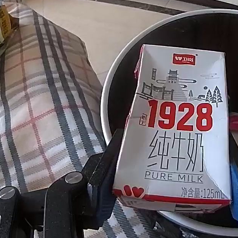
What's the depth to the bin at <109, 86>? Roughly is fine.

The camera is 17 centimetres from the bin at <109, 86>.

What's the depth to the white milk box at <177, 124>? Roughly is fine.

It's 10 centimetres away.

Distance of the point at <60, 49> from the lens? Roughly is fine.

I'd estimate 26 centimetres.

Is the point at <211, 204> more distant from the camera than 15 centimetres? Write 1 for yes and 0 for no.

0

